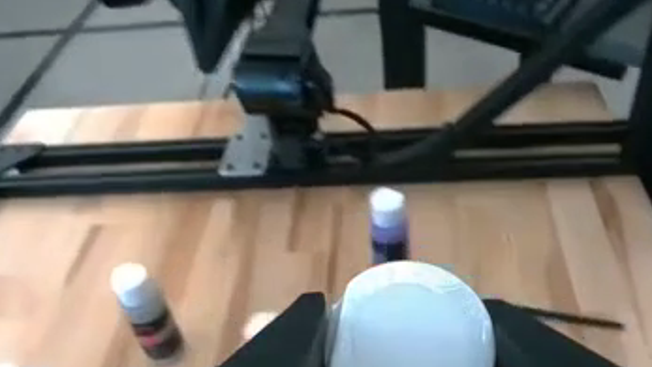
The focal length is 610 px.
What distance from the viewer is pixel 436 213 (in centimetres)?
61.5

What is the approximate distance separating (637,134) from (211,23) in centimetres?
43.5

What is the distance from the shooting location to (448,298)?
94 mm

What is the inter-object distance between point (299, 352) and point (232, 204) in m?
0.588

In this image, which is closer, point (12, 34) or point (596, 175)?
point (596, 175)

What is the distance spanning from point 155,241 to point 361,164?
0.230m

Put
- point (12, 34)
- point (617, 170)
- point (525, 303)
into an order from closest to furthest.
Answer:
point (525, 303) → point (617, 170) → point (12, 34)

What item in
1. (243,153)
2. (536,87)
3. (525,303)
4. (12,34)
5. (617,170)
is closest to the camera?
(525,303)

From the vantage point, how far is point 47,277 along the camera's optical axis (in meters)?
0.612

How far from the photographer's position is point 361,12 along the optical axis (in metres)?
2.699

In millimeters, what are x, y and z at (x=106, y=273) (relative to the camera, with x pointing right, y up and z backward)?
(-217, -90, -605)

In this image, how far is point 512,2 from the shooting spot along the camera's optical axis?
2.430ft

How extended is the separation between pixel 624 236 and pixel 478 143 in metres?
0.184

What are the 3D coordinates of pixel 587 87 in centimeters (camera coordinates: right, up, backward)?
(32.2, 11.7, -74.3)

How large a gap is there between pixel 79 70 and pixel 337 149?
2360 millimetres

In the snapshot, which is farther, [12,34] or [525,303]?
[12,34]

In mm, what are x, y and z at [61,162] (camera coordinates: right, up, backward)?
(-316, 24, -740)

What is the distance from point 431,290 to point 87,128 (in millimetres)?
777

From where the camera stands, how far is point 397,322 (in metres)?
0.092

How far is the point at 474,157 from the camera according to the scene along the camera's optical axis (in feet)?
2.150

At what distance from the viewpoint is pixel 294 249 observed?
602 mm

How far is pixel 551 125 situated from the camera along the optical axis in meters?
0.675

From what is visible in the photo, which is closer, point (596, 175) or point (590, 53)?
point (596, 175)
